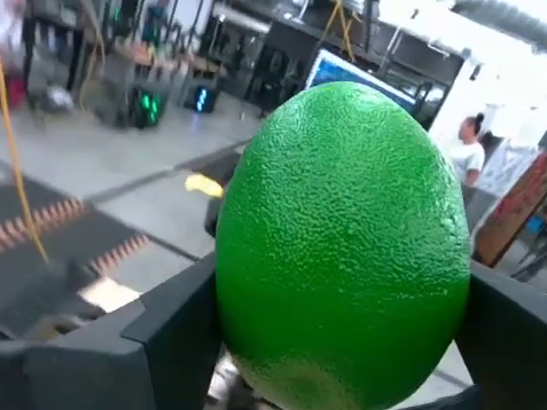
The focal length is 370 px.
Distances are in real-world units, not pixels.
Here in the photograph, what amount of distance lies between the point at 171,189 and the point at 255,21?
3.03m

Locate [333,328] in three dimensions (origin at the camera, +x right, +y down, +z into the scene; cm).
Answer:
(1.2, 2.5, 7.3)

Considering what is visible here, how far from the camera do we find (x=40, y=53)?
12.482 feet

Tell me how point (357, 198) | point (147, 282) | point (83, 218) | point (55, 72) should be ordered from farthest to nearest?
point (55, 72) > point (83, 218) > point (147, 282) > point (357, 198)

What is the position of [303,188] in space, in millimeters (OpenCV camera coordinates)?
(6, -3, 76)

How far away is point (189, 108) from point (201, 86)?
1.177 feet

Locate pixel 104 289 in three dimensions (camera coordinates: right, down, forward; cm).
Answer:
(-36.4, 18.3, 83.0)

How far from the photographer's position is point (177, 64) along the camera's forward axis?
501.7cm

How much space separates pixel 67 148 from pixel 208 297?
149.24 inches

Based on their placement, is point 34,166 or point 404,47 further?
point 404,47

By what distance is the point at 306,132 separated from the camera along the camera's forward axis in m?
0.08

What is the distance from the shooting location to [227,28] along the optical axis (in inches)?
206.20

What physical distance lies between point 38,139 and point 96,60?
1.34 metres

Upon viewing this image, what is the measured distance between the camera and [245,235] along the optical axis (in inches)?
3.14

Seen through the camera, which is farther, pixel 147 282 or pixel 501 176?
pixel 501 176

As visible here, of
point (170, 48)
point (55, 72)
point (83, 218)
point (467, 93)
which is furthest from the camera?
point (170, 48)

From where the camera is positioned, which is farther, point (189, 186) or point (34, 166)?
point (189, 186)

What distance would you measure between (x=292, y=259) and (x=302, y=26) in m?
5.52

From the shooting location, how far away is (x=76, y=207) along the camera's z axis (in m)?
2.65

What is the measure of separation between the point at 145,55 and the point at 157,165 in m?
1.71

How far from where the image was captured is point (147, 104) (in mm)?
4495

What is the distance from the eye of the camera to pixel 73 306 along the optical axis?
0.74m

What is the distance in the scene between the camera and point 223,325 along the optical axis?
0.09 meters
